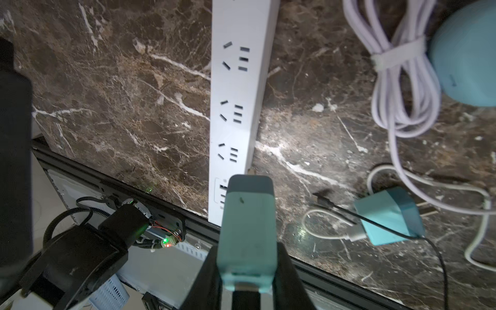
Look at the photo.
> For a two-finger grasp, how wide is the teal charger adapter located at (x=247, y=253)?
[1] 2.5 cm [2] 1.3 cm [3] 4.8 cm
1
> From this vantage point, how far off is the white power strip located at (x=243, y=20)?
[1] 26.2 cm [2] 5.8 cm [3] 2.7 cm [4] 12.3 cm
4
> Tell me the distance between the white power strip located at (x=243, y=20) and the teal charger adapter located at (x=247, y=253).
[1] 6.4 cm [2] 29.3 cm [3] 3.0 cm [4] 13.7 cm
4
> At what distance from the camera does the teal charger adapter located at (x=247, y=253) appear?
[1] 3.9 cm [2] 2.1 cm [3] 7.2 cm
3
